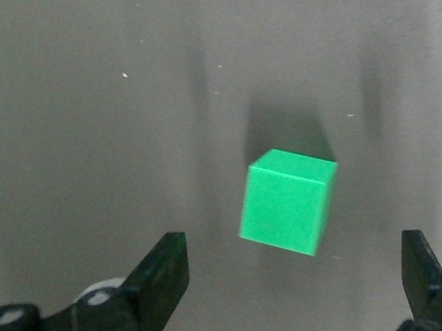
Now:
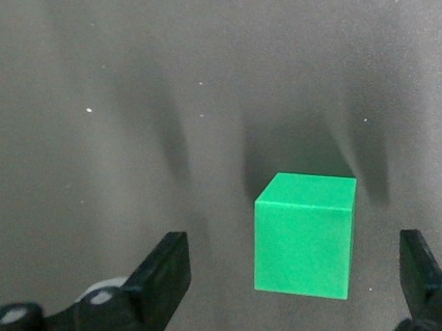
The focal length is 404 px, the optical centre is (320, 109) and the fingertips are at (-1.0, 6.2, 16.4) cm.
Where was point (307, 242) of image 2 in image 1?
[286, 204]
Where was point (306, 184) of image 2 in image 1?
[294, 160]
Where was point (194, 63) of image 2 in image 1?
[219, 46]
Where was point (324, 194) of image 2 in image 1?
[306, 170]
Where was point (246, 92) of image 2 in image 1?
[256, 78]
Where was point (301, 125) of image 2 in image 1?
[299, 111]
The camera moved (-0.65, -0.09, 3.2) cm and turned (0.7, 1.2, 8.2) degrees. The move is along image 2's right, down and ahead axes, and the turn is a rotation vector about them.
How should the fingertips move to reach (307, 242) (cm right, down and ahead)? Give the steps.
Match in image 1: (286, 204)
Lens distortion: small
Without the rotation = (286, 204) rotated by (-0.7, -1.2, -8.2) degrees = (292, 214)
Disparity in y = 214 − 242 = -28 px
Pixels from centre = 214 − 109 = 105 px
Depth = (focal length × move down − pixels from centre × move ahead) / disparity = (404 × (-0.09) − 105 × 3.2) / (-28) = (-36.36 − 336) / (-28) = -372.36 / (-28) = 13.3 cm
Right of the camera = (x − centre x) × depth / focal length = (307 − 320) × 13.3 / 404 = -0.4 cm
Down from the camera = (y − centre y) × depth / focal length = (242 − 109) × 13.3 / 404 = 4.4 cm
Offset = (right, down, depth) − fingertips = (-0.4, 4.4, 13.3) − (-1.0, 6.2, 16.4) = (0.6, -1.8, -3.1) cm
Is that point where the fingertips would close? no
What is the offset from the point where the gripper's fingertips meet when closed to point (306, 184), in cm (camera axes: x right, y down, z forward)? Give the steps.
Match in image 1: (294, 160)
Lens distortion: small
Without the rotation = (294, 160) rotated by (-0.7, -1.2, -8.2) degrees = (293, 169)
Disparity in y = 169 − 184 = -15 px
Pixels from centre = 169 − 109 = 60 px
Depth = (focal length × move down − pixels from centre × move ahead) / disparity = (404 × (-0.09) − 60 × 3.2) / (-15) = (-36.36 − 192) / (-15) = -228.36 / (-15) = 15.2 cm
Right of the camera = (x − centre x) × depth / focal length = (306 − 320) × 15.2 / 404 = -0.5 cm
Down from the camera = (y − centre y) × depth / focal length = (184 − 109) × 15.2 / 404 = 2.8 cm
Offset = (right, down, depth) − fingertips = (-0.5, 2.8, 15.2) − (-1.0, 6.2, 16.4) = (0.5, -3.4, -1.2) cm
Is that point where the fingertips would close? no
